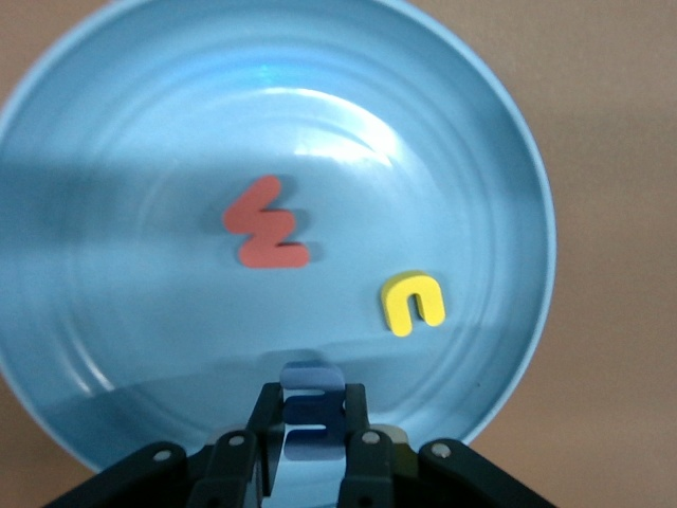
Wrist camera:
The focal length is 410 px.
Operator: Judging from the image, how far is the red letter at [264, 223] from the spot at [13, 229]?
Robot: 8.1 cm
Operator: Camera-to-red letter at [264, 223] range?
Robot: 14.8 cm
Operator: Find the depth of the blue letter at [312, 397].
Robot: 15.2 cm
Operator: Along the optical axis, what's the offset from the blue plate at [95, 160] to the spot at [387, 339]?
Robot: 3.4 cm
